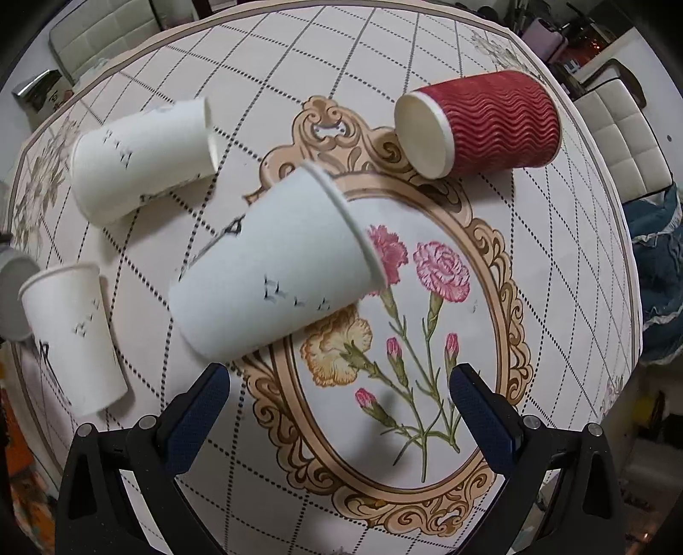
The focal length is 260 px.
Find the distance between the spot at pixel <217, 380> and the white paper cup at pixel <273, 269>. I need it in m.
0.052
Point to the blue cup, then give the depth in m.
Not in view
